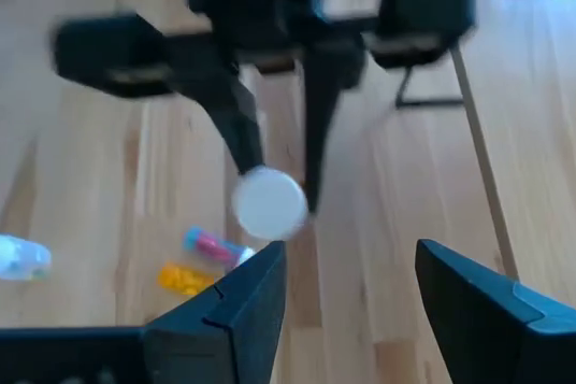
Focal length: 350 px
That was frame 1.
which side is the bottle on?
Left
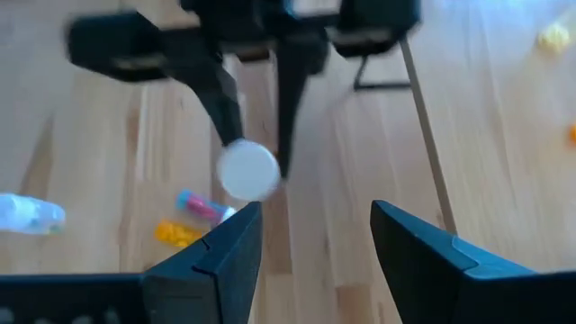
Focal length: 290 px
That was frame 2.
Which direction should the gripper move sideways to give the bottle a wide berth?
Right
